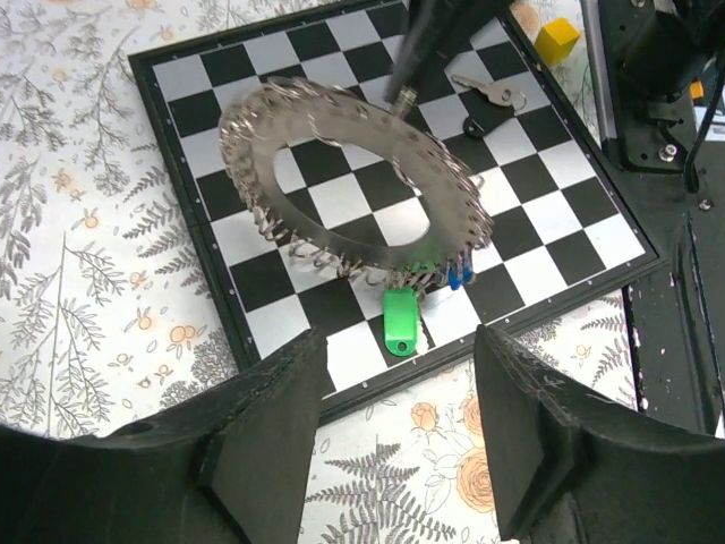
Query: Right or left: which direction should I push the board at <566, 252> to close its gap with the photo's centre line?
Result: Left.
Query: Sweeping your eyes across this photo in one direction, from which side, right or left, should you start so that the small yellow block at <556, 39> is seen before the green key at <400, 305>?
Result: Right.
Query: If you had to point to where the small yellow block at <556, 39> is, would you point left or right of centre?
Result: Right.
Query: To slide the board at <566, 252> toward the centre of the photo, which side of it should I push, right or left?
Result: Right.
